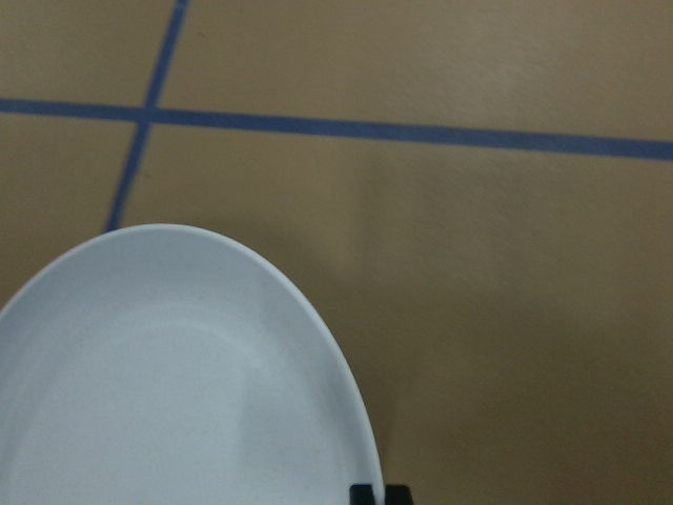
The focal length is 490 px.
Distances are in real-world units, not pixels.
the spot at pixel (271,40) / the spot at pixel (82,206) distance:
0.15 m
depth at the spot at pixel (82,206):
0.28 m
depth to the spot at pixel (281,469):
0.20 m
